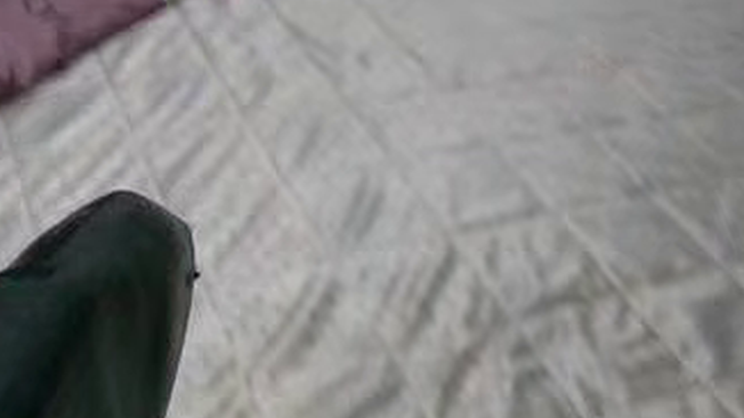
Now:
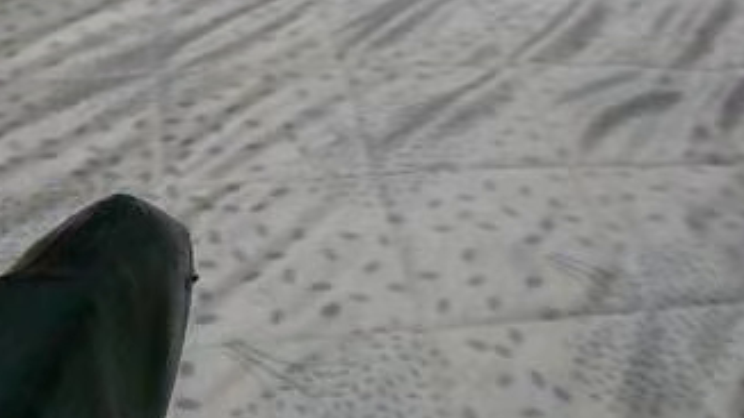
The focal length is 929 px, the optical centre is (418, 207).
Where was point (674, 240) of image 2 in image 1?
out of view
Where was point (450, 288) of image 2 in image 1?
out of view
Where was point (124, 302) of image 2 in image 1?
on the gripper
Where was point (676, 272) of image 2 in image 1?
out of view
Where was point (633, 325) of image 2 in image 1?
out of view
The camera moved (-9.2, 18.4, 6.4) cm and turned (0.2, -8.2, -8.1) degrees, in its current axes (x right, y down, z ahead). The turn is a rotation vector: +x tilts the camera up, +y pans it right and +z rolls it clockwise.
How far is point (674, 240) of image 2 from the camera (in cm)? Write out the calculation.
Same point in image 1: out of view, so can't triangulate
Depth ≈ 43.0 cm
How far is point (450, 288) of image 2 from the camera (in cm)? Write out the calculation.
Same point in image 1: out of view, so can't triangulate
Depth ≈ 39.1 cm
